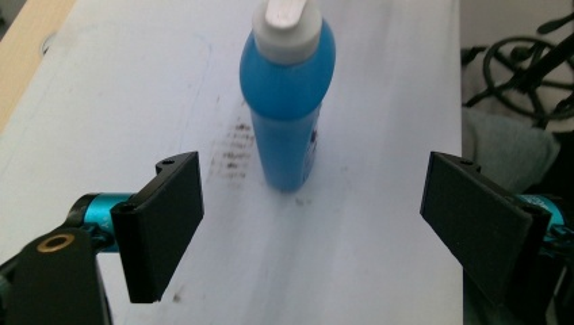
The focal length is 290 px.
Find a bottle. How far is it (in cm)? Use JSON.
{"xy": [287, 57], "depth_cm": 13.6}
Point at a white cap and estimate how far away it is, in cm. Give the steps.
Position in the image: (287, 20)
Opposite edges: (253, 32), (320, 32)
Span in pixels = 320 − 253 = 67 px
Physical span ≈ 3.0 cm
Depth = focal length × physical span / span in pixels = 290 × 3.0 / 67 = 13.0 cm
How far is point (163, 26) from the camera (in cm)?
37.8
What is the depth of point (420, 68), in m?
0.350
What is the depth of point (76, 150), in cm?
31.9
